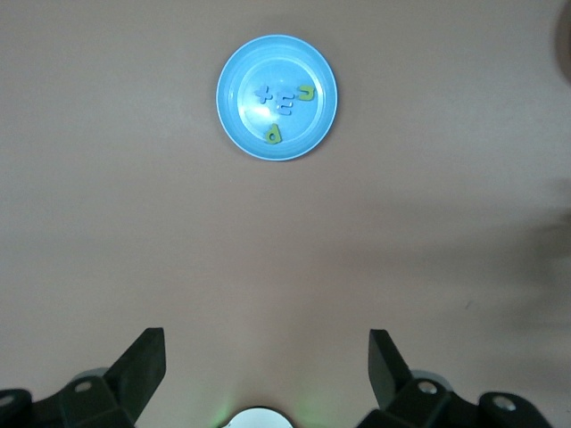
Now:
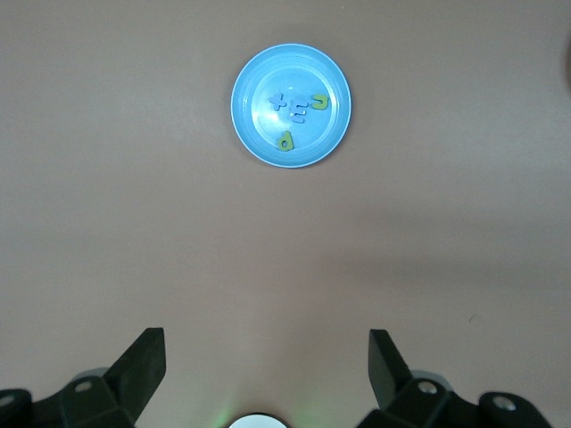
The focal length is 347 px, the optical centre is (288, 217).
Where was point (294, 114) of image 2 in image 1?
[281, 106]
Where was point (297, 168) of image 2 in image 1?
[286, 161]
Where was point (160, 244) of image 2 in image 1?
[153, 243]
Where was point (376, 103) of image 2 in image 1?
[363, 92]
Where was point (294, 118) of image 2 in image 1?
[281, 110]
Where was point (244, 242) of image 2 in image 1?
[237, 238]
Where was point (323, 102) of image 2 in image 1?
[309, 92]
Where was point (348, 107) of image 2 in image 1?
[334, 97]
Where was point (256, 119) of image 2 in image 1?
[243, 113]
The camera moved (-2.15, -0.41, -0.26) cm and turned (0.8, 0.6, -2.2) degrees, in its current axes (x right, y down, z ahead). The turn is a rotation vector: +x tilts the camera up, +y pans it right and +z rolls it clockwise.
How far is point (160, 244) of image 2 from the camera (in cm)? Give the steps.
Same point in image 1: (153, 243)
Lens distortion: small
With the camera's turn undone = (153, 243) rotated by (-0.8, -0.6, 2.2) degrees = (148, 243)
Parallax in x = 148 - 160 = -12 px
Pixels from centre = 148 - 288 = -140 px
Depth = (focal length × move right - pixels from centre × move ahead) / parallax = (347 × (-2.15) - (-140) × (-0.26)) / (-12) = (-746.05 - 36.4) / (-12) = -782.45 / (-12) = 65.2 cm
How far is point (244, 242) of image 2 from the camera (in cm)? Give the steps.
Same point in image 1: (237, 238)
Lens distortion: small
With the camera's turn undone = (237, 238) rotated by (-0.8, -0.6, 2.2) degrees = (232, 241)
Parallax in x = 232 - 244 = -12 px
Pixels from centre = 232 - 288 = -56 px
Depth = (focal length × move right - pixels from centre × move ahead) / parallax = (347 × (-2.15) - (-56) × (-0.26)) / (-12) = (-746.05 - 14.56) / (-12) = -760.61 / (-12) = 63.4 cm
